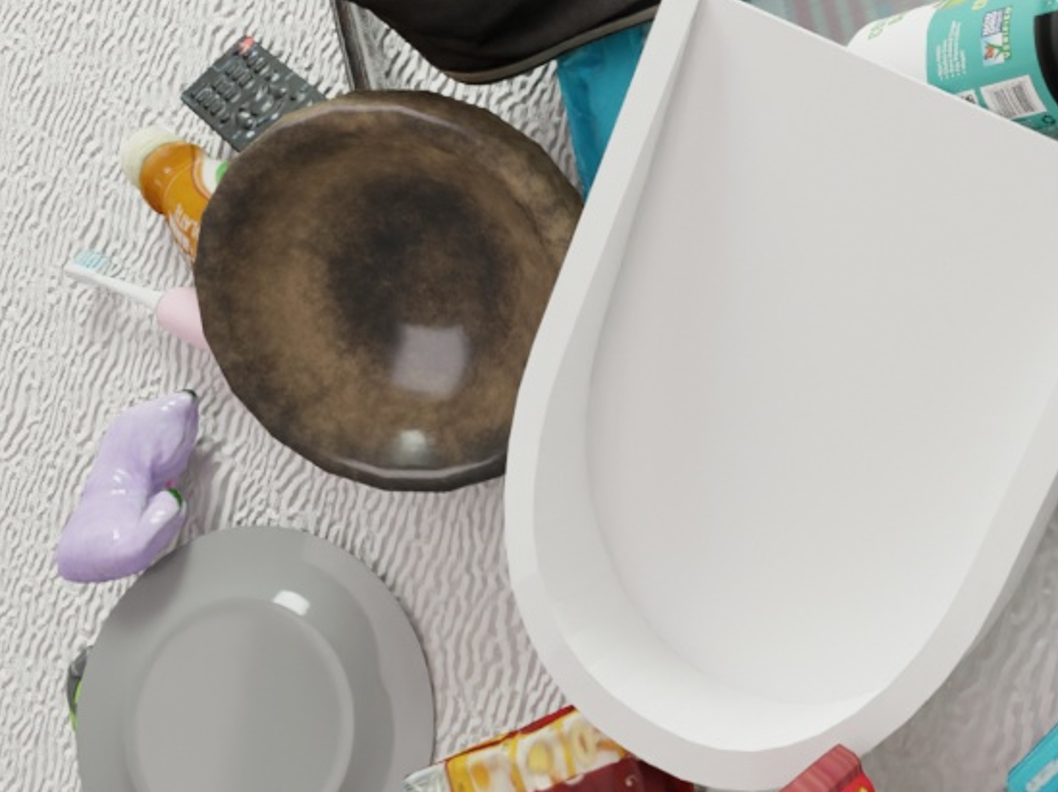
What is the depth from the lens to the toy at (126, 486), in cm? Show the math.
Opposite edges: (182, 391), (101, 582)
True size parallel to the image plane ≈ 9.7 cm
Apparent size = √((182 - 101)² + (582 - 391)²) = 207 px
Focal length ≈ 1770 px
Depth = focal length × true size / apparent size = 1770 × 9.7 / 207 = 82.9 cm
